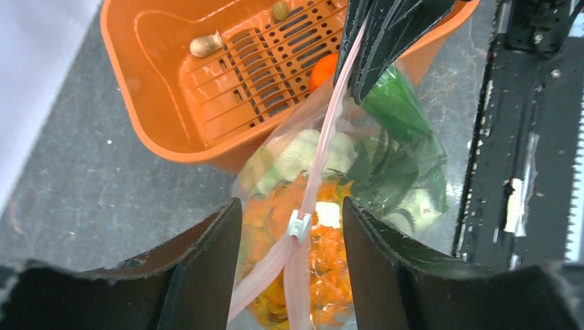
Seen from the camera, the spot at pixel (556, 75) lies at a depth of 40 centimetres.
The camera sees the spot at pixel (479, 131) at a depth of 41 centimetres.
Measured from the camera, the spot at pixel (140, 221) is 47 centimetres away.
Seen from the camera, of the spot at pixel (547, 207) and the spot at pixel (288, 44) the further one is the spot at pixel (288, 44).
The spot at pixel (463, 234) lies at roughly 38 centimetres from the camera.
The actual distance between the spot at pixel (0, 191) and the spot at pixel (140, 221) is close to 28 centimetres.
